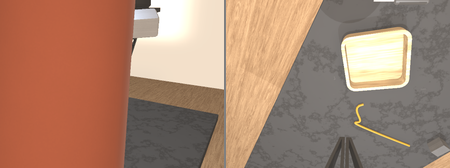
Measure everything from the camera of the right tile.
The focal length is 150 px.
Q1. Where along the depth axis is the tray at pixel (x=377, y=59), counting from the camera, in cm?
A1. 36.5

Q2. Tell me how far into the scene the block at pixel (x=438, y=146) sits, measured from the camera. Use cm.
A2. 45.2

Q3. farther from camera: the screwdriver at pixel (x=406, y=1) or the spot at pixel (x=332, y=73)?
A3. spot at pixel (x=332, y=73)

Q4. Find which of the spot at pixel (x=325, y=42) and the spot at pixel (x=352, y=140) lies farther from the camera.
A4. spot at pixel (x=352, y=140)

